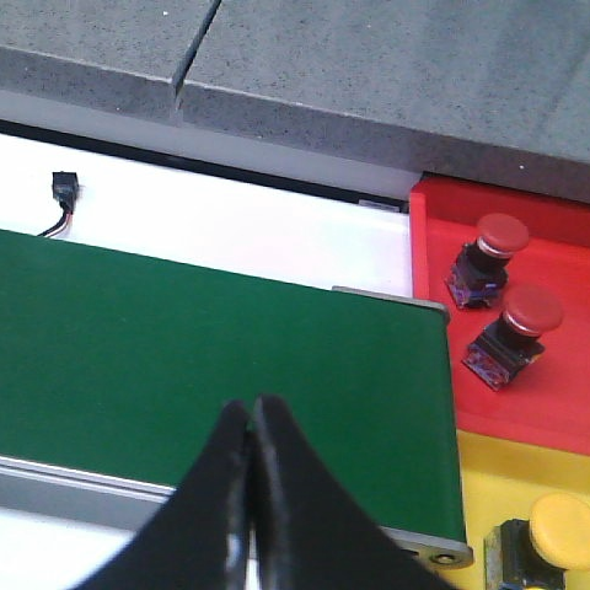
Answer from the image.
Input: Still short of the yellow tray near x=505, y=473 after the jaws advance 430 millimetres straight ahead? Reply YES or NO.
Output: NO.
Input: distance left right from fingers to the yellow tray near x=505, y=473? No need to be exact. Tell me briefly.
Output: Should be 159 millimetres to the right.
Input: Where does the red tray near x=579, y=400 sit, left or right, with respect to the gripper? Tell me briefly.
Output: Going by the photo, right.
